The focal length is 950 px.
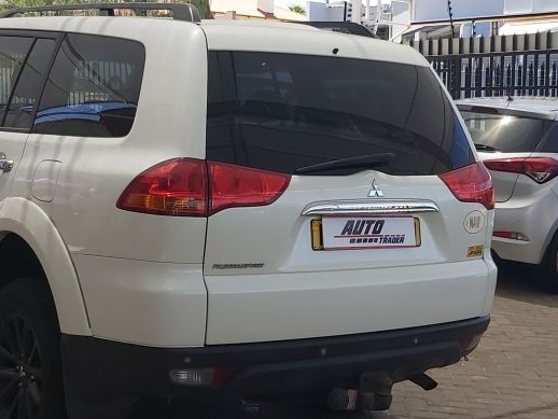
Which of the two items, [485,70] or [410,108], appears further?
[485,70]

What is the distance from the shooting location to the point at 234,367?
3.39 metres

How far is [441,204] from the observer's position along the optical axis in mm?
3903

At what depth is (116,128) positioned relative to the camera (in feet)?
11.9

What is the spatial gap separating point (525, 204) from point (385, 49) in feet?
13.1

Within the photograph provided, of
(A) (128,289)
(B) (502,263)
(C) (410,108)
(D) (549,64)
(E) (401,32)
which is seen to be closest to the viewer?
(A) (128,289)

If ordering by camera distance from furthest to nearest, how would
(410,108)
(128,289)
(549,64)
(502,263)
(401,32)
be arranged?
(401,32) → (549,64) → (502,263) → (410,108) → (128,289)

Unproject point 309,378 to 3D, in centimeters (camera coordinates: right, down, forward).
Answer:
(11, 62, 351)

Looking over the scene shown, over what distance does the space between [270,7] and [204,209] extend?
56.0 meters

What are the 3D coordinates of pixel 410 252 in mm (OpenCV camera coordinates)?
(529, 173, 3815)

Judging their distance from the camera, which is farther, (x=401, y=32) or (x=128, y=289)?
(x=401, y=32)

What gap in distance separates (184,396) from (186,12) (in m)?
1.54

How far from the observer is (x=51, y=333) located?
374cm

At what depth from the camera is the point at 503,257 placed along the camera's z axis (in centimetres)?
795

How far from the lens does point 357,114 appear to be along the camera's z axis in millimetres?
3804

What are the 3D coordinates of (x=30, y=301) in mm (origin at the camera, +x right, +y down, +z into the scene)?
(-1000, 369, 3828)

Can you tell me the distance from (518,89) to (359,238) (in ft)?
31.4

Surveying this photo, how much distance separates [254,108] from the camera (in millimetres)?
3554

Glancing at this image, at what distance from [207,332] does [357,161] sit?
35.3 inches

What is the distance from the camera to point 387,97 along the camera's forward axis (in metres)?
3.95

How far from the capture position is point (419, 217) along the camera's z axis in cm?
386

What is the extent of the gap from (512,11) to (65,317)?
76.3 feet

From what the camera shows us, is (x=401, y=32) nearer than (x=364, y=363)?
No
